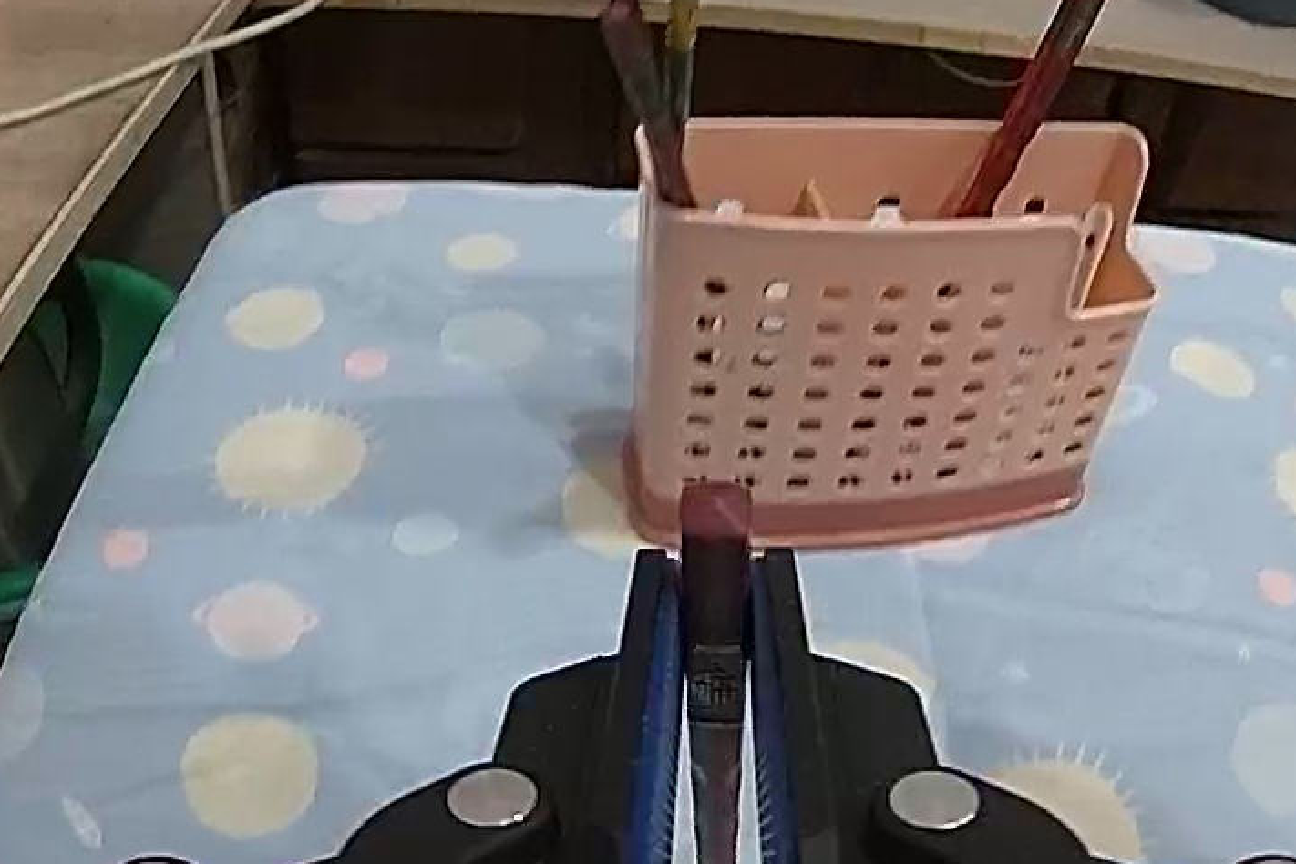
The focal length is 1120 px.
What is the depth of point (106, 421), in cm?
70.0
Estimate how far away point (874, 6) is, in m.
0.778
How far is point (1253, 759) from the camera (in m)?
0.344
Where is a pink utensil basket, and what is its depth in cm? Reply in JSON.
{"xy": [897, 383], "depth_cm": 37.7}
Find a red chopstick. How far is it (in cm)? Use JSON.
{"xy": [1050, 62], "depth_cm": 38.2}
